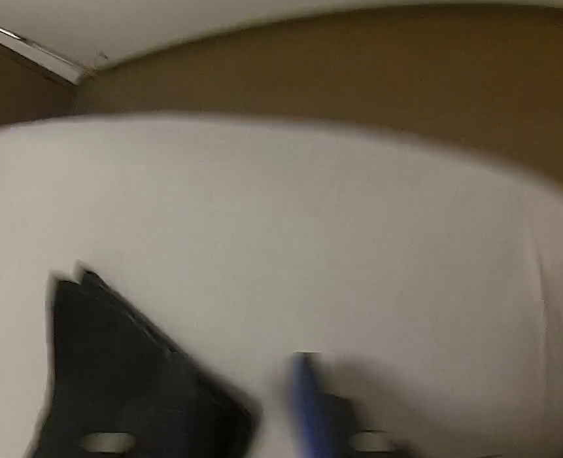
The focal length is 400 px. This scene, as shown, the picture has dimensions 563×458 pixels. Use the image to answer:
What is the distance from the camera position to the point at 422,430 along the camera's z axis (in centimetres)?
11.5

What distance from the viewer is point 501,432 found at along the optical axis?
4.01 inches

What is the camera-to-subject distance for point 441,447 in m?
0.109

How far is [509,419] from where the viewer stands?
102 mm

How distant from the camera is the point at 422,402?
0.119 meters

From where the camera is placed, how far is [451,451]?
0.107 metres
